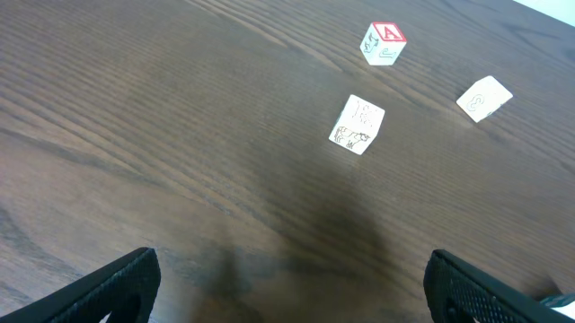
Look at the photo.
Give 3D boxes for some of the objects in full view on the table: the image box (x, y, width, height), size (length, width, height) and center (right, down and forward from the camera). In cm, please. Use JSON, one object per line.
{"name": "white toy block", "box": [330, 95, 55, 59], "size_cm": [3.1, 3.0, 3.0], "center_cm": [5.3, -2.6, 23.4]}

